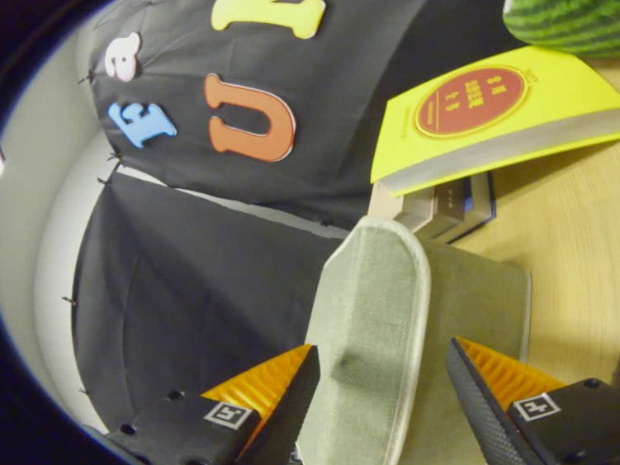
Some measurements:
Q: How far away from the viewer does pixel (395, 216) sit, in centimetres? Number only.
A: 30
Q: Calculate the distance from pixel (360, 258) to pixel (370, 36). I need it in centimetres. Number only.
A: 49
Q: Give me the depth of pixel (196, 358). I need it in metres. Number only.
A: 0.92
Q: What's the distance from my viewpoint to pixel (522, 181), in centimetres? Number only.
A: 23
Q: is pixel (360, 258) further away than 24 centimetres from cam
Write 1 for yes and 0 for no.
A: 0
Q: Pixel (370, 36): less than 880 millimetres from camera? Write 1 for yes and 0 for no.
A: 1
